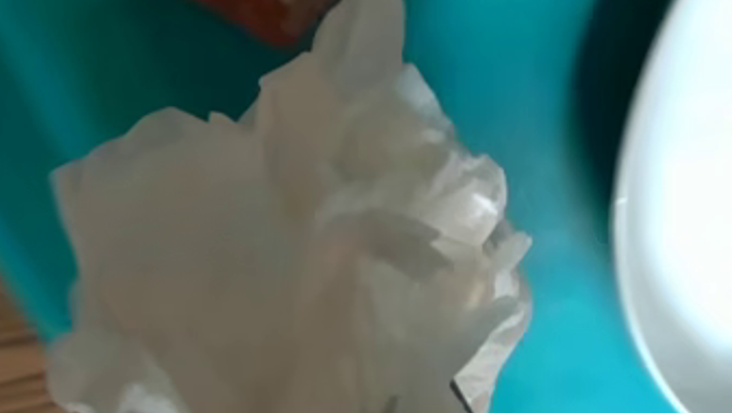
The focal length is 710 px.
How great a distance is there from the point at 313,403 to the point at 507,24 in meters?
0.072

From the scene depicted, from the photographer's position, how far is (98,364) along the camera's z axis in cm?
9.1

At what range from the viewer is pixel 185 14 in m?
0.121

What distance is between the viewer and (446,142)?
0.098 meters

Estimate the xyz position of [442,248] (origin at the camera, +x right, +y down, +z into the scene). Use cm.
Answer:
(1.1, 0.6, 10.0)

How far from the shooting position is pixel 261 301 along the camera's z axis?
86 millimetres

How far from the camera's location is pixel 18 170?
5.31 inches

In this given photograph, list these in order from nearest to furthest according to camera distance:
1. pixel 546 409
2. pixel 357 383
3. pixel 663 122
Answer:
1. pixel 357 383
2. pixel 663 122
3. pixel 546 409

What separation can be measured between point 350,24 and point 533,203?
0.061 metres

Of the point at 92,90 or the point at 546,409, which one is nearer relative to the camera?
the point at 92,90

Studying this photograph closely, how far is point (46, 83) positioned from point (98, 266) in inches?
2.17

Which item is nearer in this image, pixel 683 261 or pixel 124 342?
pixel 124 342

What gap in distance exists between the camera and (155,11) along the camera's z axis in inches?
4.75

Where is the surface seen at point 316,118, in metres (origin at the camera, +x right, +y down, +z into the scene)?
(-0.007, -0.012, 0.094)

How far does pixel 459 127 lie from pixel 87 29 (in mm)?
69

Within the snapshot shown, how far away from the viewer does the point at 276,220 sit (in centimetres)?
9.1

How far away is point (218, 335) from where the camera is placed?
8.4cm

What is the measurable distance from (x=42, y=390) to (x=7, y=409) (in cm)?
1.4

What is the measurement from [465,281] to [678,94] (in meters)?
0.050

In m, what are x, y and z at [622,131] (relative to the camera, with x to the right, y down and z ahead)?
(0.048, -0.014, 0.130)

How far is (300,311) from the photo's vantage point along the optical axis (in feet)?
0.279

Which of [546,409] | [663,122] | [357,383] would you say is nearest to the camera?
[357,383]

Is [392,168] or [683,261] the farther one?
[683,261]
